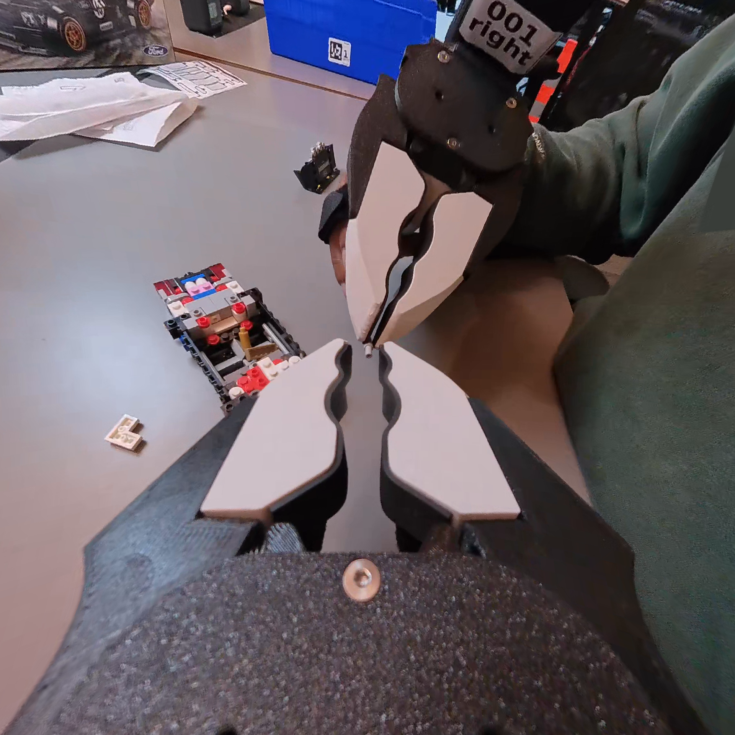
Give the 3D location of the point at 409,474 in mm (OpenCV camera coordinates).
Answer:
(10, 24, 71)

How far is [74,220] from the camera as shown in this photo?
10.30 inches

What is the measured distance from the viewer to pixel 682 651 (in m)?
0.147

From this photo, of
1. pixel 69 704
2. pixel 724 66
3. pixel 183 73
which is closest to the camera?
pixel 69 704

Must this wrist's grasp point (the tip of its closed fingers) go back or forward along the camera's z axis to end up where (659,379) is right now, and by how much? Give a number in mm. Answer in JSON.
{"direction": "forward", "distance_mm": 34}

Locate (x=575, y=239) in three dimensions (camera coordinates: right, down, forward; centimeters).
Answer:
(21.2, -13.0, 31.4)

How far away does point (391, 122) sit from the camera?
0.147 metres

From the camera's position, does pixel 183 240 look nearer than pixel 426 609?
No

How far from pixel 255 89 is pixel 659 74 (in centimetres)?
146.5

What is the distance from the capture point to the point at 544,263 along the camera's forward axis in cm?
34.5

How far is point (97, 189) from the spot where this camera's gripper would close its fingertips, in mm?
331

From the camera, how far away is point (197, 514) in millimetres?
62

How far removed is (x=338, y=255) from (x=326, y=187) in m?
0.231

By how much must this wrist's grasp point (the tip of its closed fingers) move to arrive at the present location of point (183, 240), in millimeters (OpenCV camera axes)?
(-160, -102, 128)

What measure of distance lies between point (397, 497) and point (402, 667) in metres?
0.031

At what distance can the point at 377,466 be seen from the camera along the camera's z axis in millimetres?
192

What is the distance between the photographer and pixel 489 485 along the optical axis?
0.069 m

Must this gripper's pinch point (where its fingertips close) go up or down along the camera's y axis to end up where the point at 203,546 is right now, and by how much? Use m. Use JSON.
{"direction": "down", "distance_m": 0.042}

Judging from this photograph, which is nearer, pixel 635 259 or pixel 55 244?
pixel 635 259

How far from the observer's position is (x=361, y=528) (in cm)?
17.1

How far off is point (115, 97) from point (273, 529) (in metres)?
0.512

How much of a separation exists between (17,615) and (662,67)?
1.880 m

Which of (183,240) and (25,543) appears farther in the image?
(183,240)

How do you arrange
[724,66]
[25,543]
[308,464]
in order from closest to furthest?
[308,464]
[25,543]
[724,66]

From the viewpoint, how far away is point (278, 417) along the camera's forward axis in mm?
85

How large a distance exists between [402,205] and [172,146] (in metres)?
0.359

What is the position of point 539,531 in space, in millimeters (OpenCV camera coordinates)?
(34, 32, 60)
